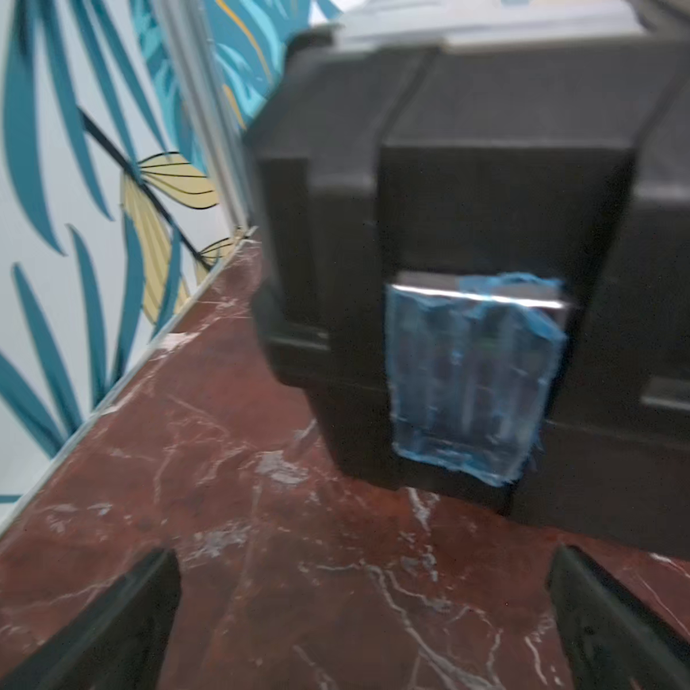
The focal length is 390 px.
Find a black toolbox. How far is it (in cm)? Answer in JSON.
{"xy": [686, 166], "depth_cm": 7.3}
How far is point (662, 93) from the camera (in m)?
0.08
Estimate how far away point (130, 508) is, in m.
0.22
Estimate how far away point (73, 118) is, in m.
0.29
